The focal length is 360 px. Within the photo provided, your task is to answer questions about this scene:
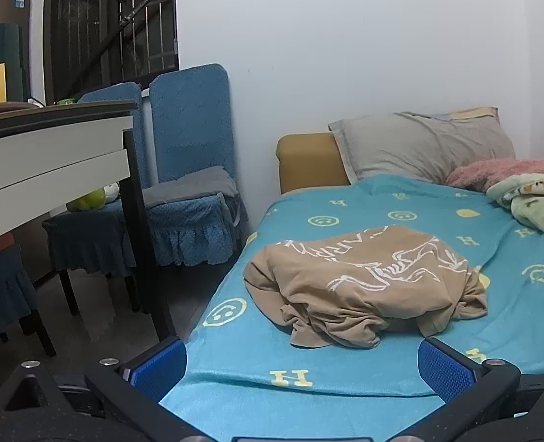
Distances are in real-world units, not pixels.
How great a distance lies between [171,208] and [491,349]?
1.03 metres

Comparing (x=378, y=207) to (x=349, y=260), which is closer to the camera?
(x=349, y=260)

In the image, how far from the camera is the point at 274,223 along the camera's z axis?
910mm

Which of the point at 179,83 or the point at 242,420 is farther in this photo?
the point at 179,83

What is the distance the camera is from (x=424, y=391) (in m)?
0.30

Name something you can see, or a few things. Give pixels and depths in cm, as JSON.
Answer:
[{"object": "table", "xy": [10, 159], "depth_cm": 49.5}, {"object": "crumpled tan shirt", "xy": [363, 285], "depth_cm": 41.8}, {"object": "teal bed sheet", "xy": [349, 381], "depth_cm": 33.7}, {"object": "grey pillow", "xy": [421, 145], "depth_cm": 116.0}]

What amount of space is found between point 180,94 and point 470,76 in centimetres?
120.8

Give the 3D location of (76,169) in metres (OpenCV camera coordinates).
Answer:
(-0.410, -0.114, 0.669)

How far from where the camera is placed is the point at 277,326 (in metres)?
0.46

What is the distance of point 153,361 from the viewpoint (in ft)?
0.35

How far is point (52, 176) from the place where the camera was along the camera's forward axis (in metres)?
0.60

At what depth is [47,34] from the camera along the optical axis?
5.261 ft

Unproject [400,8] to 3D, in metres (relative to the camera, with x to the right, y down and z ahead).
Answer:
(0.495, -0.879, 1.212)

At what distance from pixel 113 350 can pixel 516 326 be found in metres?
1.17

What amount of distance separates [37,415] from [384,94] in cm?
146.7

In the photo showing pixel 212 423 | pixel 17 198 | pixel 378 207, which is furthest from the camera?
pixel 378 207

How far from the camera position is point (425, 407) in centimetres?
28.4

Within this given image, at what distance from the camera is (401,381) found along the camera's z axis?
0.32m
